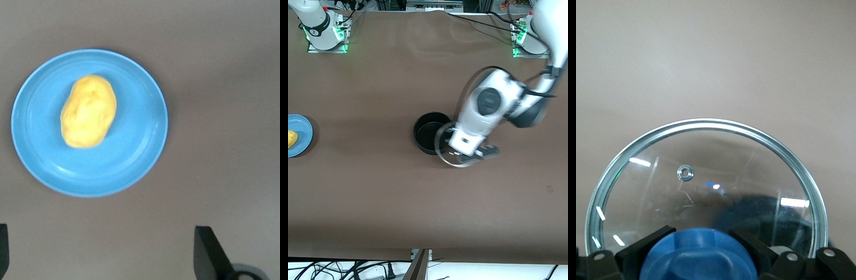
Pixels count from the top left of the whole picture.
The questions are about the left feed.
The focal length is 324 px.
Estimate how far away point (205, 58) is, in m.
0.435
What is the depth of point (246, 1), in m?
0.421
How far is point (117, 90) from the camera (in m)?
0.424
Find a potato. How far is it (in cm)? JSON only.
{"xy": [87, 111], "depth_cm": 38.2}
